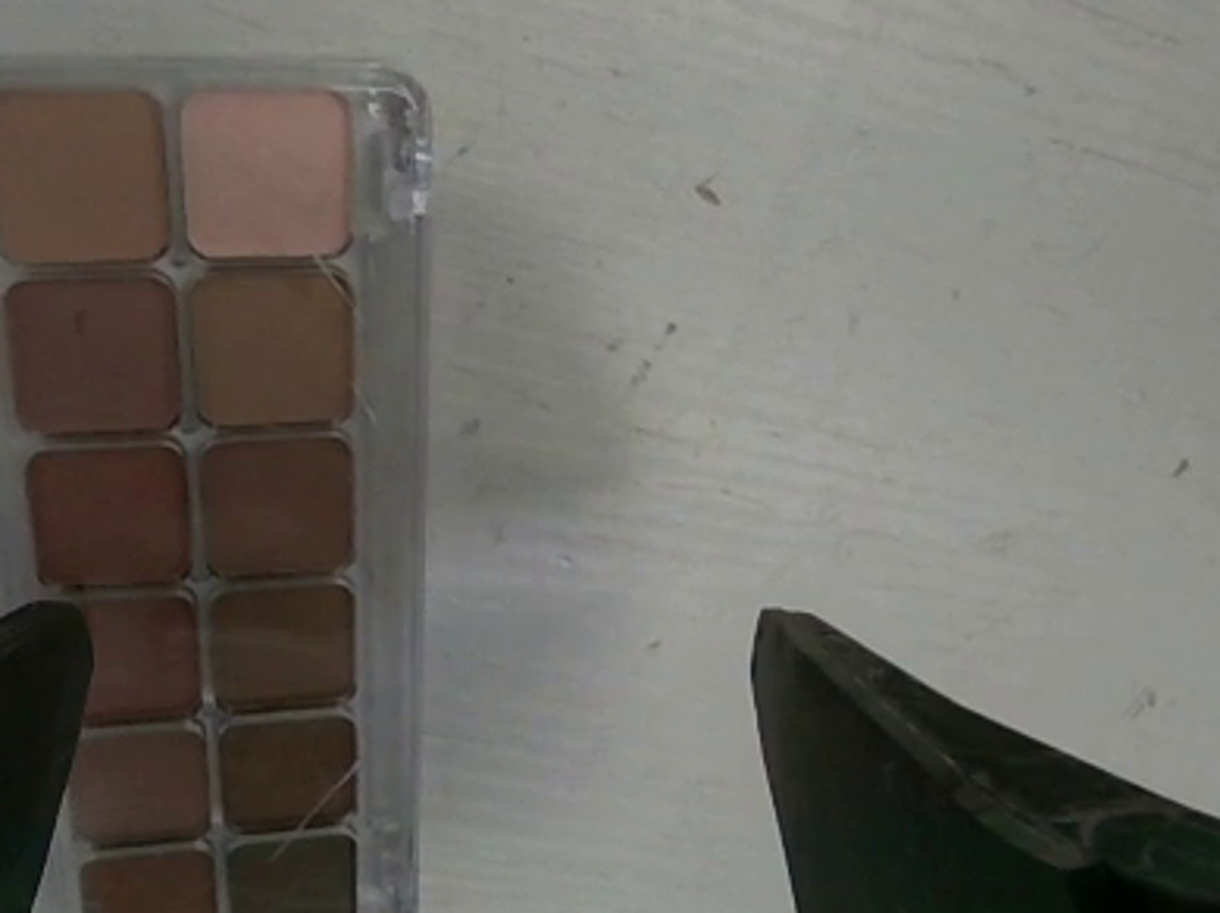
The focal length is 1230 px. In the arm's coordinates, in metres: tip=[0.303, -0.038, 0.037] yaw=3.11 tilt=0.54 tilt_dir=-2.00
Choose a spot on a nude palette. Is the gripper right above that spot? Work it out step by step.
Nude palette: at (186, 533)
Going straight down, the gripper lands at: (385, 559)
Error right in the image: about -0.026 m
Error up in the image: about 0.008 m
Image right, in the arm's axes = (cos(yaw), sin(yaw)) = (cos(3.11), sin(3.11)) = (-1.000, 0.032)
Image up, in the arm's axes = (-sin(yaw), cos(yaw)) = (-0.032, -1.000)
Move = error right * image right + error up * image up = -0.026 * (-1.000, 0.032) + 0.008 * (-0.032, -1.000) = (0.026, -0.009) m
New position = tip + move = (0.303, -0.038) + (0.026, -0.009) = (0.329, -0.047) m
Distance to move = sqrt(0.026^2 + (-0.009)^2) = 0.028 m
Lined up (within 0.02 m)? 0.028 >= 0.02, so no
